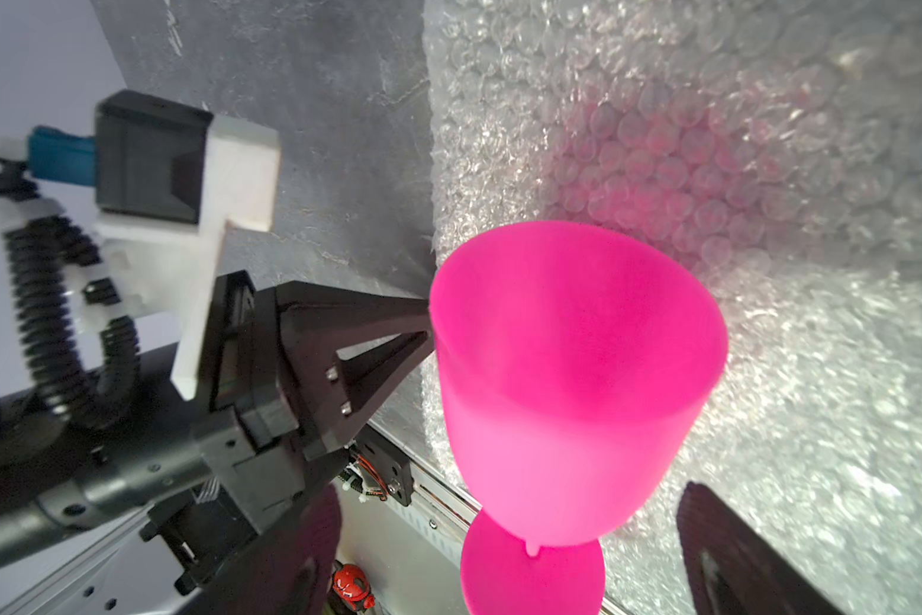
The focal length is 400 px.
[INFO] the bubble wrap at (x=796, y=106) horizontal side vs hand: right
[INFO] gripper-frame up/down to the bubble wrap: up by 8.0 centimetres
[INFO] the bubble wrap z distance from camera: 10.3 centimetres
